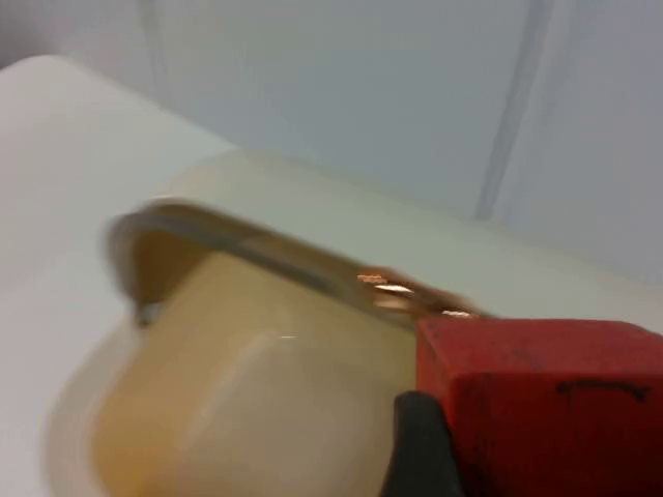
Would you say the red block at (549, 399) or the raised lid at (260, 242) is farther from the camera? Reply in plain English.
It would be the raised lid.

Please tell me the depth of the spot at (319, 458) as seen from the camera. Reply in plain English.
The camera is 47.7 cm from the spot at (319, 458).

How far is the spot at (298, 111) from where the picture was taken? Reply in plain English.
Maybe 64.1 cm.

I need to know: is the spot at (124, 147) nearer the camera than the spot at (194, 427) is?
No.

